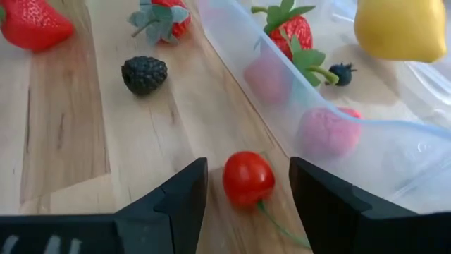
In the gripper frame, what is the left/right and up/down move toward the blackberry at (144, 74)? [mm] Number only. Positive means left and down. [+61, -38]
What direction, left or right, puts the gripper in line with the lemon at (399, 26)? right
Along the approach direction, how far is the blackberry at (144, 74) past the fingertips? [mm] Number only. 43
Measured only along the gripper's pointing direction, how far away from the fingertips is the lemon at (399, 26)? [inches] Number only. 1.9
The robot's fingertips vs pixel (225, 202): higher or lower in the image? higher
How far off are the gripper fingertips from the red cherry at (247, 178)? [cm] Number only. 0.9
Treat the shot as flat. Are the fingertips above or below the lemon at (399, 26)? below
